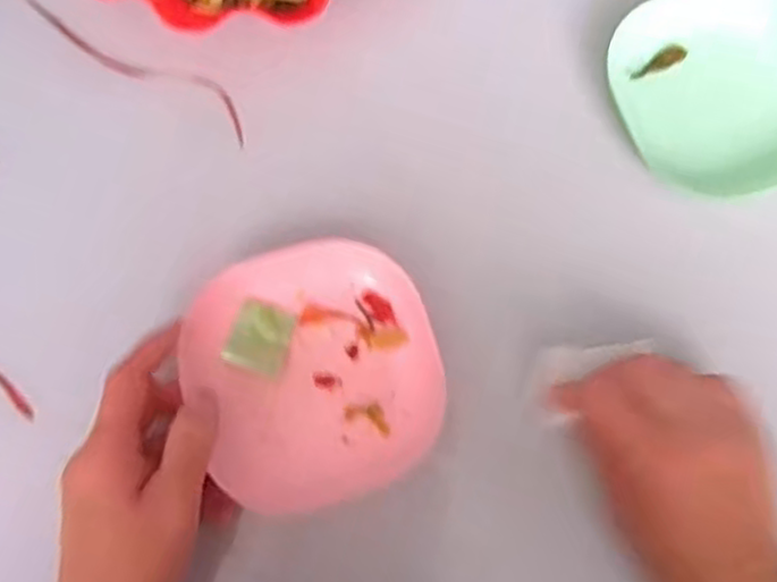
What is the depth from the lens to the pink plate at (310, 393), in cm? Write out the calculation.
Edges: (268, 251), (350, 500)
Real span parallel to the image plane ≈ 13.7 cm
Span in the image = √((350 − 268)² + (500 − 251)²) = 262 px
Focal length ≈ 770 px
Distance from the camera = focal length × real span / span in the image = 770 × 13.7 / 262 = 40.3 cm
